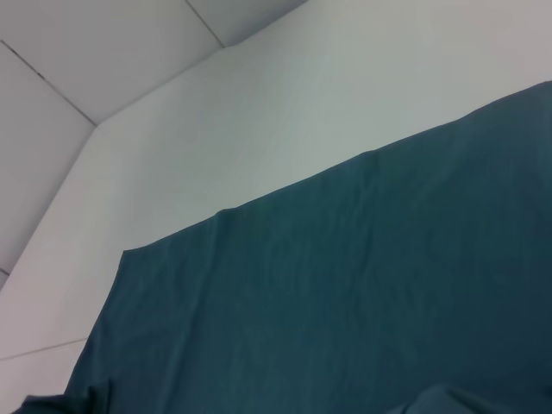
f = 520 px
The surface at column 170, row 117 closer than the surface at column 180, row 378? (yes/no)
no

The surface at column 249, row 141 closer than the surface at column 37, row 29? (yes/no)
yes

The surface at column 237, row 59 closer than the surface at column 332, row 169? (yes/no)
no

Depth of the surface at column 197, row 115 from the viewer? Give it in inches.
It's 34.1 inches away.

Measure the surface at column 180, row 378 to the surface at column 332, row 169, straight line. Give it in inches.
My estimate is 9.6 inches.

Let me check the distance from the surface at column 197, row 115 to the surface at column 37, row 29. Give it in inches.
My estimate is 16.0 inches.

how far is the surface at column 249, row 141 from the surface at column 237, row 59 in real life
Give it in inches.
Somewhere around 11.0 inches.

